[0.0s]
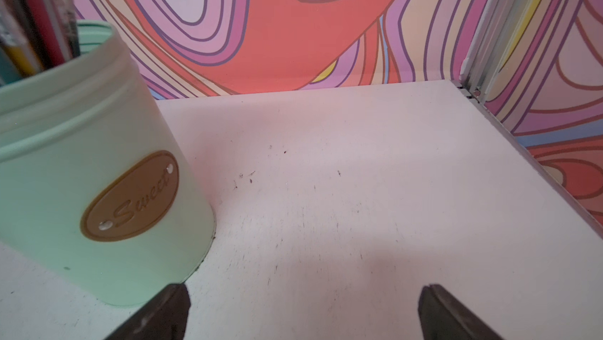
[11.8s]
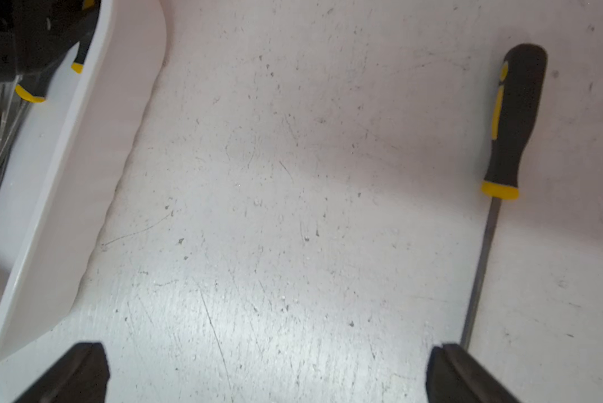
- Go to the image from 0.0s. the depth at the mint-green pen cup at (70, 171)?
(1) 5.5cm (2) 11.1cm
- 2
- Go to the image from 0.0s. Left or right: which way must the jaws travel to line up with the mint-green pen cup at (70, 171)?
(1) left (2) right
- 1
